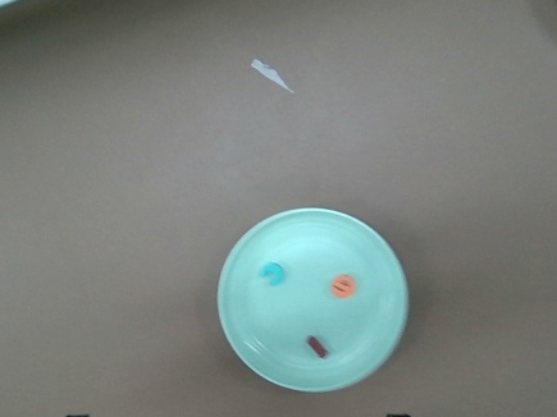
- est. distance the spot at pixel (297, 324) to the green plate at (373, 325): 8 centimeters.
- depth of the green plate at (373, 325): 53 centimeters.
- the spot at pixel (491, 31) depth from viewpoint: 53 centimeters.
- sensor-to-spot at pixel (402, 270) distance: 54 centimeters.
